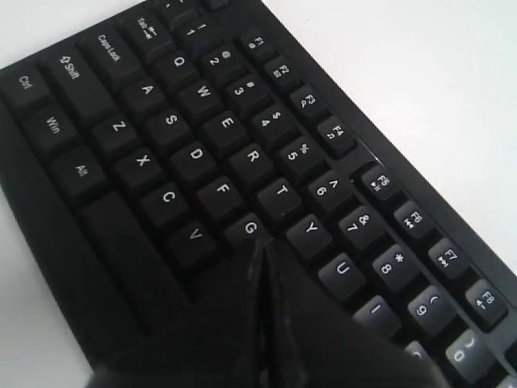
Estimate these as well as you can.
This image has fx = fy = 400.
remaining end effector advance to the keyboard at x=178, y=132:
60 mm.
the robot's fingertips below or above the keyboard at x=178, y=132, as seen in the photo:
Below.
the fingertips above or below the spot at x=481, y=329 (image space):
Above.
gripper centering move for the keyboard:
Left by 33 mm, up by 34 mm.
